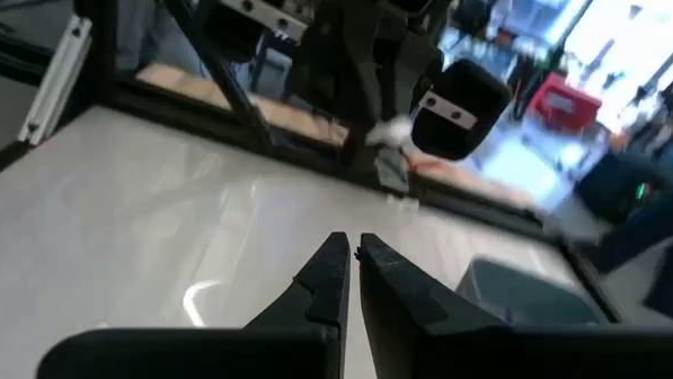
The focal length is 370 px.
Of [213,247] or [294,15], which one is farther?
[213,247]

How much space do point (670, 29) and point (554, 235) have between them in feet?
13.910

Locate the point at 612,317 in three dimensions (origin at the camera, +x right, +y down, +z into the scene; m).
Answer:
(0.364, 0.169, 0.488)

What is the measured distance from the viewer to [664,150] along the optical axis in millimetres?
3028

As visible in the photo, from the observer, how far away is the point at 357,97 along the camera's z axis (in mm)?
168

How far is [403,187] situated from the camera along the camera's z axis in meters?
0.542

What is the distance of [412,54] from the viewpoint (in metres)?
0.196

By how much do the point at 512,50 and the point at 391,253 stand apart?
4267mm

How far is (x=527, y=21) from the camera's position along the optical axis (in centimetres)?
367.4

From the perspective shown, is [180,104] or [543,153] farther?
[543,153]

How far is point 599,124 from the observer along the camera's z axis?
3803 millimetres

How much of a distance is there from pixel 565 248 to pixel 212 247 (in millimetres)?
536

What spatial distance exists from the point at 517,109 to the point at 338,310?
4.497 metres

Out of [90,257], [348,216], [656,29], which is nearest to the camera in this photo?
[90,257]

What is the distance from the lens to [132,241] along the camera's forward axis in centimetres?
32.4

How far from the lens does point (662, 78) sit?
348.9cm

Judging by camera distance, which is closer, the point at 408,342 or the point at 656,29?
the point at 408,342

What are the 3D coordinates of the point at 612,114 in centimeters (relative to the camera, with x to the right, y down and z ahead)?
(286.3, -77.8, 385.0)

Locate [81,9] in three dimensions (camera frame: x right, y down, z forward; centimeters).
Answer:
(-28.6, -20.2, 40.0)

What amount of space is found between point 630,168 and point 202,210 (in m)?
3.417

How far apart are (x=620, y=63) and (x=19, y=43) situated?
4.666 meters

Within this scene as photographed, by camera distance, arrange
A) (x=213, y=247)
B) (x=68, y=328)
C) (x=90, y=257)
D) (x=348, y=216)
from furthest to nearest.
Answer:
1. (x=348, y=216)
2. (x=213, y=247)
3. (x=90, y=257)
4. (x=68, y=328)

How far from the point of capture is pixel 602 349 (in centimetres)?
3.7
